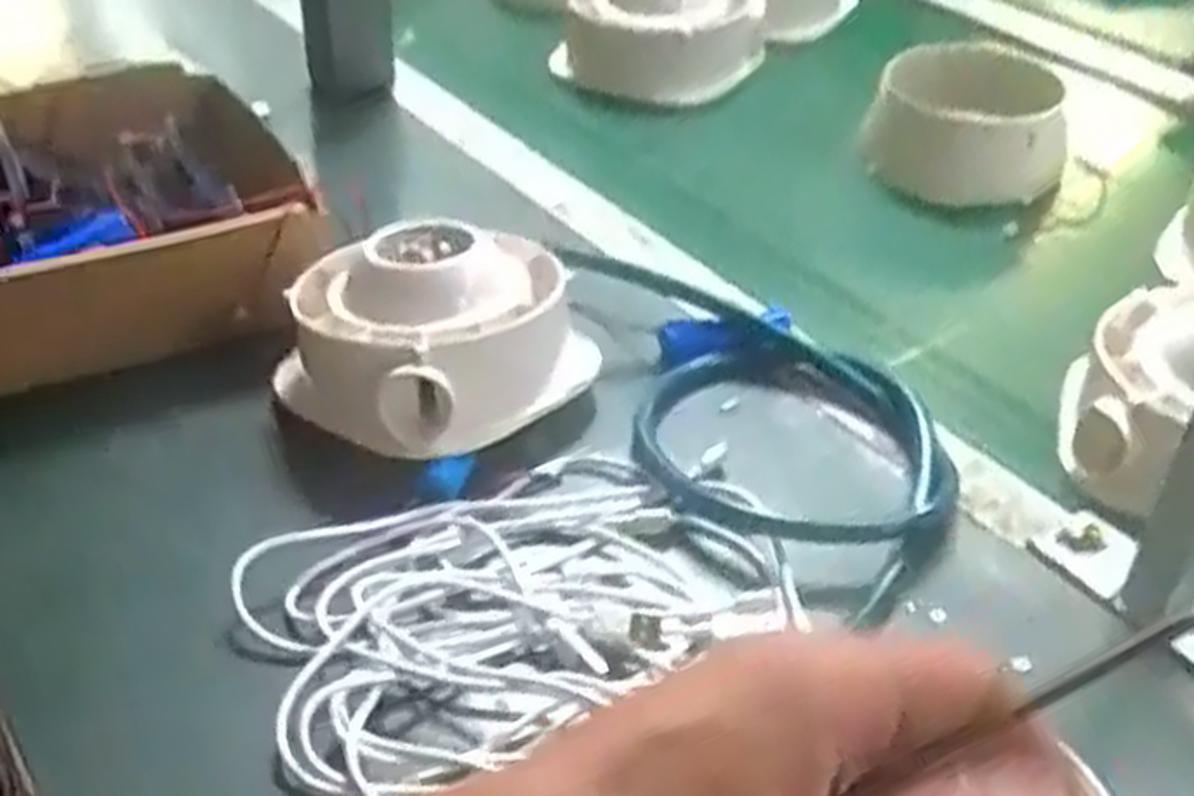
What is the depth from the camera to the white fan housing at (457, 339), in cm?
65.4
